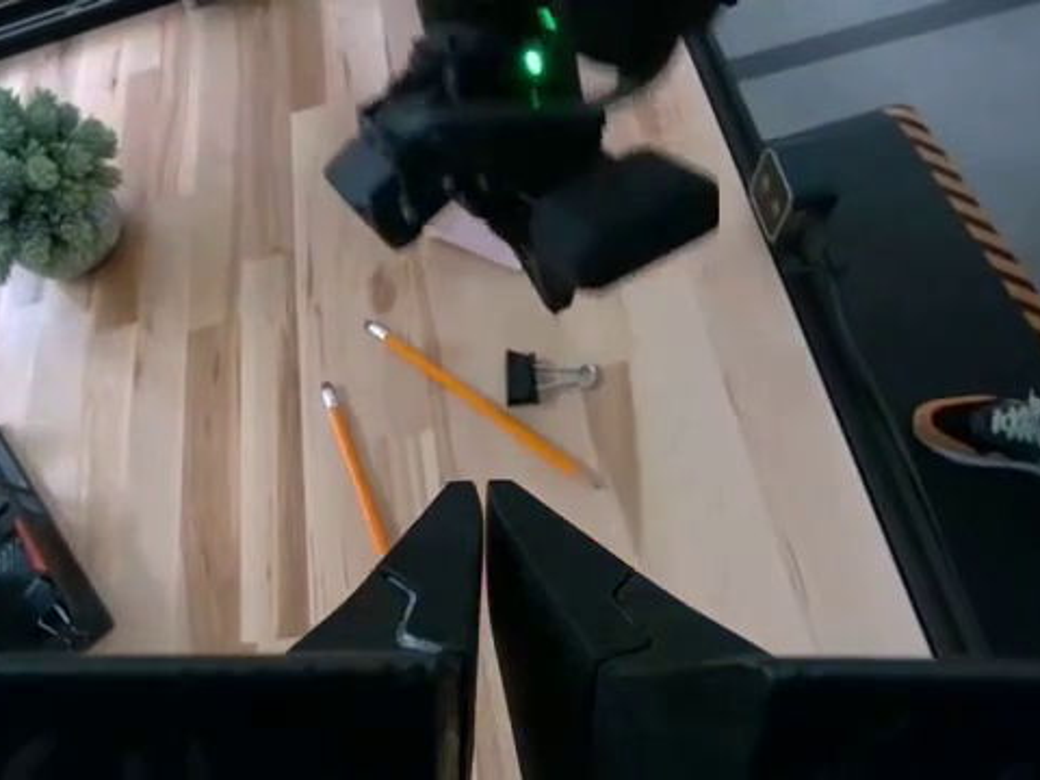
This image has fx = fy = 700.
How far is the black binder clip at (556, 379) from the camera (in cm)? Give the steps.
Actual size ≈ 5.6 cm
Endpoints: (508, 379), (599, 379)
Size in pixels = 599 - 508 = 91 px
Distance = focal length · actual size / size in pixels = 700 · 5.6 / 91 = 43.1 cm
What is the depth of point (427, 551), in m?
0.078
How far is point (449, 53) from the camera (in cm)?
26.2
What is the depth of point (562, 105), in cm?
26.3
